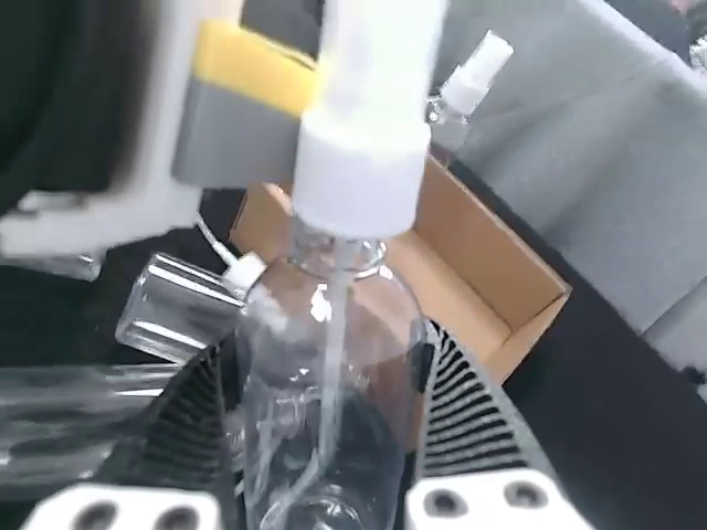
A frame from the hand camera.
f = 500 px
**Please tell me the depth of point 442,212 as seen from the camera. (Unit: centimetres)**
36.2 cm

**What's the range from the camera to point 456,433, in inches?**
3.5 in

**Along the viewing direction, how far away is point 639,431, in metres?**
0.347 m

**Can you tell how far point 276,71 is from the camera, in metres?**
0.088 m

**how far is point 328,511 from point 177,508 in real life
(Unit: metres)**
0.064 m

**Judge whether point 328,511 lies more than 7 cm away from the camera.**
yes

